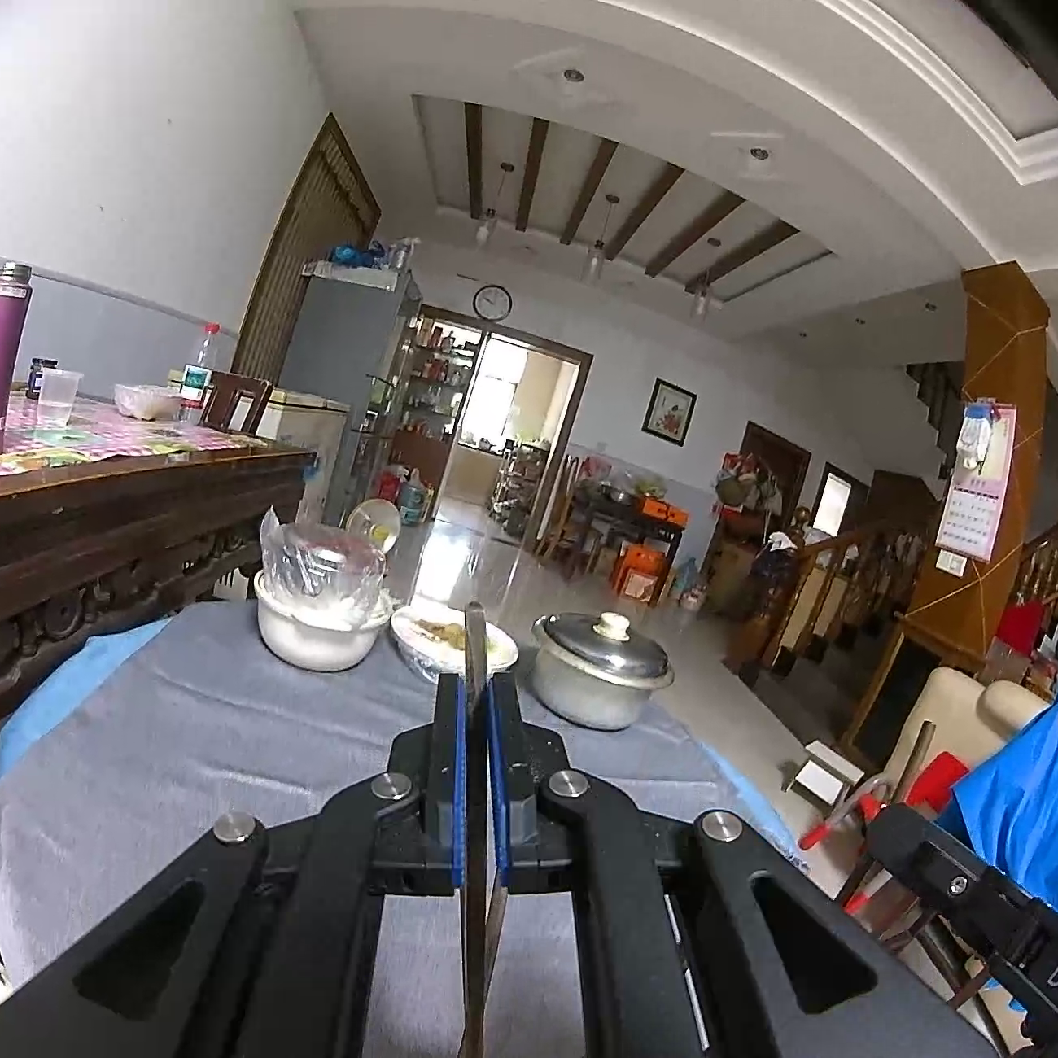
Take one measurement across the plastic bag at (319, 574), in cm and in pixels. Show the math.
Real span ≈ 15.3 cm
Edges: (262, 558), (381, 592)
Span in the image = √((381 − 262)² + (592 − 558)²) = 124 px
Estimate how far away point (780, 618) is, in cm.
287.7
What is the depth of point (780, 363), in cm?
435.2
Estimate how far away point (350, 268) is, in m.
2.705
